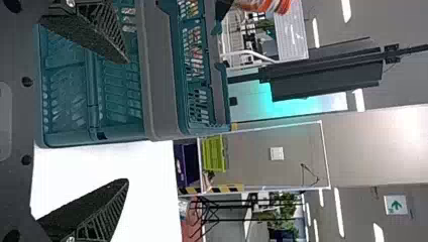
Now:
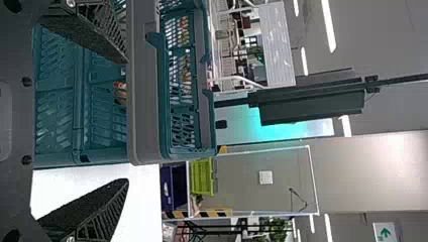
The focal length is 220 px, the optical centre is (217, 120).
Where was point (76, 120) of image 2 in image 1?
[90, 97]
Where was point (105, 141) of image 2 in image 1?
[121, 117]
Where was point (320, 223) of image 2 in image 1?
[329, 197]
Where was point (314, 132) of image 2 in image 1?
[326, 107]
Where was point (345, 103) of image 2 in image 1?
[362, 75]
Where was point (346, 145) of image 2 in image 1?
[358, 120]
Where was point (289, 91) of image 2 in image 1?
[301, 64]
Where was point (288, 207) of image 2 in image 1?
[299, 182]
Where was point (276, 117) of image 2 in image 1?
[288, 92]
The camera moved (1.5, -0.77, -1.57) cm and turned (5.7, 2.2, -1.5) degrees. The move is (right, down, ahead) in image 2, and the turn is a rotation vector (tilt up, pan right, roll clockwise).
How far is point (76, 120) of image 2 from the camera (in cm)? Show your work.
In image 1: (90, 97)
Lens distortion: small
Without the rotation = (90, 97) rotated by (-5.7, -2.2, 1.5) degrees = (80, 115)
Shift in y = 115 - 120 = -5 px, too small to triangulate
Depth by eye ≈ 31.6 cm
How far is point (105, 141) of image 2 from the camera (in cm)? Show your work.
In image 1: (121, 117)
Lens distortion: small
Without the rotation = (121, 117) rotated by (-5.7, -2.2, 1.5) degrees = (110, 136)
Shift in x = 110 - 105 = 5 px, too small to triangulate
Depth by eye ≈ 31.4 cm
